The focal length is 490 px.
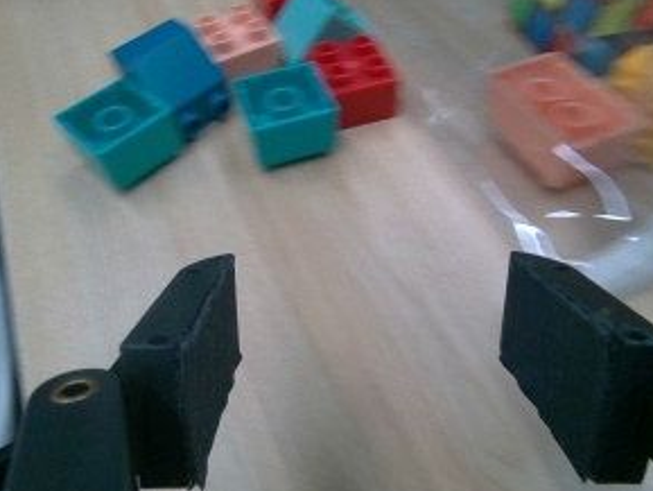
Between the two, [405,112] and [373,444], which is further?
[405,112]

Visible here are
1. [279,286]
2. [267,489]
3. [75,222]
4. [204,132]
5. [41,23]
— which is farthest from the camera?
[41,23]

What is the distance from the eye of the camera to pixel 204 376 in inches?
2.97

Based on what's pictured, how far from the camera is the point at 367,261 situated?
0.551 feet

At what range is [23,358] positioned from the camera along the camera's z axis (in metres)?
0.15

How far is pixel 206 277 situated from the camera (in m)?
0.09

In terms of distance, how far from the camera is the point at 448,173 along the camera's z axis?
0.19m

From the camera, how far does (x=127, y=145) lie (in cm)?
17.7

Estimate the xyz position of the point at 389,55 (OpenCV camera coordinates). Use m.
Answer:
(0.030, -0.090, 0.233)

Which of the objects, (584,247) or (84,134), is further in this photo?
(84,134)

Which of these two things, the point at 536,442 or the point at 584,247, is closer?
the point at 536,442

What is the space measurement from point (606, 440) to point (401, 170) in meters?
0.13

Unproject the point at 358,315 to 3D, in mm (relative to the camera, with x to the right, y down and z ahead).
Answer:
(10, 22, 156)

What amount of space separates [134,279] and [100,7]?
18.5cm

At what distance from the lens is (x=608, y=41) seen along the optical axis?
0.659ft

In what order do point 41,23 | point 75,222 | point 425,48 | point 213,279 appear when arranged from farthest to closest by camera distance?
1. point 41,23
2. point 425,48
3. point 75,222
4. point 213,279

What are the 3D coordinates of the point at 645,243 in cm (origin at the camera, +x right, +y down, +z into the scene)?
(10.8, -0.1, 16.5)

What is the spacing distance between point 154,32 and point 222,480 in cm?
16.6

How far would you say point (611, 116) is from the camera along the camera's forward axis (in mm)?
170

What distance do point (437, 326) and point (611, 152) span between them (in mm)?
88

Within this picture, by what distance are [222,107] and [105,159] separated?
0.177 ft

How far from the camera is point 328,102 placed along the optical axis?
0.18 m

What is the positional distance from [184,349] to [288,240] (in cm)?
10.9
